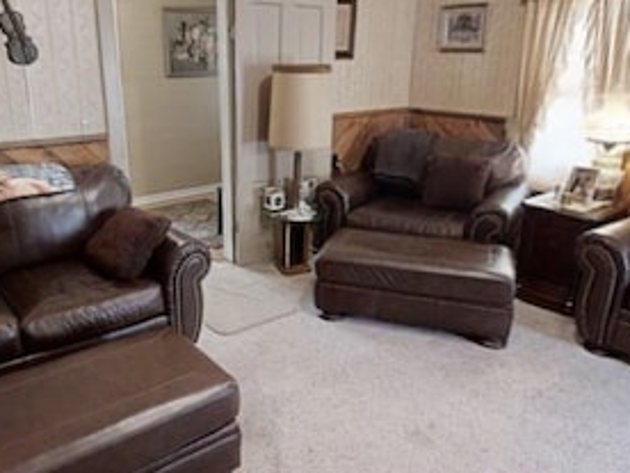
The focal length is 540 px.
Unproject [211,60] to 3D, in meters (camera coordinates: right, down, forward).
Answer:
(-1.13, -1.87, 5.60)

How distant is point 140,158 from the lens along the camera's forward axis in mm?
5331

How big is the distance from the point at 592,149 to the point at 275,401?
9.49 ft

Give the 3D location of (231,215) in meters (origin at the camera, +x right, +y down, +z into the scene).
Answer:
(-0.67, -0.16, 4.11)

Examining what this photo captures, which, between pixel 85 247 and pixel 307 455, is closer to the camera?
pixel 307 455

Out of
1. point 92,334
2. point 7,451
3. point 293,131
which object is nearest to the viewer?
point 7,451

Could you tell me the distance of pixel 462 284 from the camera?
3.03m

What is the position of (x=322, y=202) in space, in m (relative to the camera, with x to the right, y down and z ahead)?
(0.03, -0.26, 3.98)

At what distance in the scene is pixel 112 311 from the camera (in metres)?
2.40

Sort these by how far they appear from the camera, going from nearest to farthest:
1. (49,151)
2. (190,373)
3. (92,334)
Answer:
(190,373)
(92,334)
(49,151)

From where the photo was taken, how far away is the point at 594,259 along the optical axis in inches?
118

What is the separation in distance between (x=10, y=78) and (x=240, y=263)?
6.79ft

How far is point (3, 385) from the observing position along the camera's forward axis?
1756 millimetres

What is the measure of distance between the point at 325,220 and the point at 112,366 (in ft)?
7.66

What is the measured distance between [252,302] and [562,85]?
2.68 m

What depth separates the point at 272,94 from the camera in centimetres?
374

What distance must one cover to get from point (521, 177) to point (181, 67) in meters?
3.44

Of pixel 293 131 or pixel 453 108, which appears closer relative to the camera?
pixel 293 131

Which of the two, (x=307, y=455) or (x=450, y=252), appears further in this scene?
(x=450, y=252)

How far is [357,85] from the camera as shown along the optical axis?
4630mm

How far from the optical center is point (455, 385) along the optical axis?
9.00ft

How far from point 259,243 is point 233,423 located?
2420 mm

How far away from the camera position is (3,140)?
2.89 m
